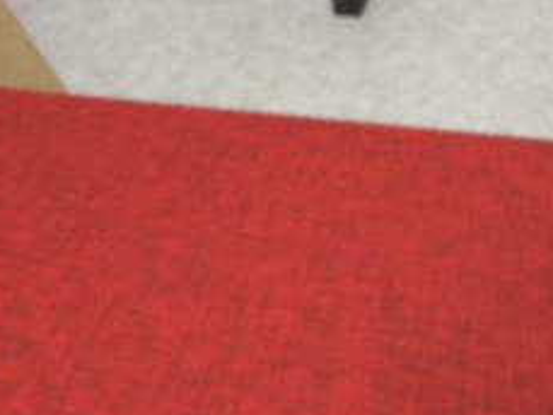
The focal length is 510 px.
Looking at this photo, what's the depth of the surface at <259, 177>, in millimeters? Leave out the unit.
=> 513
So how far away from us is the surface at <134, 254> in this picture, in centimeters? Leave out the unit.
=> 48.6
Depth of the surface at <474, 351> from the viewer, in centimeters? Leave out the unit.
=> 34.6
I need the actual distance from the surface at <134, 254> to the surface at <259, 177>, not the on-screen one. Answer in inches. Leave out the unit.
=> 5.1
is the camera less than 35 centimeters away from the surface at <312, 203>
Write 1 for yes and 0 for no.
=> 0
